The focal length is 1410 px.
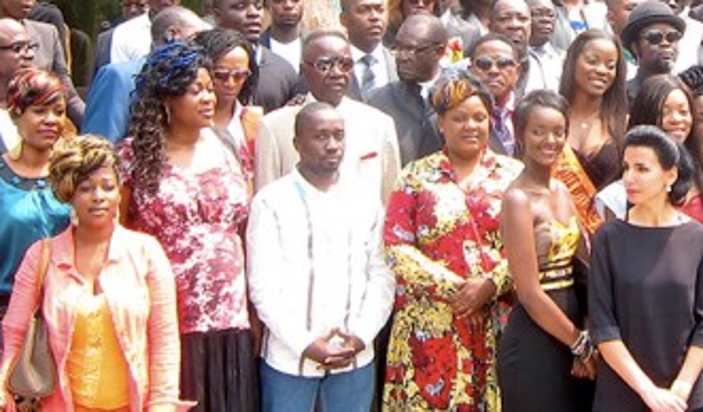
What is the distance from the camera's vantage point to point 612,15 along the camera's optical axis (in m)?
8.32

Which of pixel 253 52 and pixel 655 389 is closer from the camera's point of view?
pixel 655 389

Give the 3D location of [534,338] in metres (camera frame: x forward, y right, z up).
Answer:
(4.95, 0.64, -0.47)

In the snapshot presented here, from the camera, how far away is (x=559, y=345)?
195 inches

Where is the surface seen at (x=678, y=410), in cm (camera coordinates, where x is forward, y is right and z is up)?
(465, 110, -69)

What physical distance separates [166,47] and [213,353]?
1.17 m

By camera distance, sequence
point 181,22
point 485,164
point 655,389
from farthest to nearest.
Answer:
point 181,22 → point 485,164 → point 655,389

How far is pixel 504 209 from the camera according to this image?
16.5ft

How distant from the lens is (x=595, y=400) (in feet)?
15.8

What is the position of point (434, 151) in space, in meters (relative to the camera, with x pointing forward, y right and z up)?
(6.17, 0.36, 0.24)

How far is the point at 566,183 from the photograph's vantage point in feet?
17.2

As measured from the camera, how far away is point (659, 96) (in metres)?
5.34

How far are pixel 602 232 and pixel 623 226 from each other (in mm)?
78

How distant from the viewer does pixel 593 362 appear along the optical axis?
4.85 metres

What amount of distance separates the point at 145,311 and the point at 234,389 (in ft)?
1.96

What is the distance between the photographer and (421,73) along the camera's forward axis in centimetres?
631

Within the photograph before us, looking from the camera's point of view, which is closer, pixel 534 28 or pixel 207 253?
pixel 207 253

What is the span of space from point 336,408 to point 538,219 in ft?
3.81

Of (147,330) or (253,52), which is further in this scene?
(253,52)

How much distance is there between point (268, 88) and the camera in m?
6.69

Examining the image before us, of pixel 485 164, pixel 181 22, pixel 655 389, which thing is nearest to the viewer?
pixel 655 389

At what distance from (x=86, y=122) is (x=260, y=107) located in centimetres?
76

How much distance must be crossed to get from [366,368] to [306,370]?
26 cm
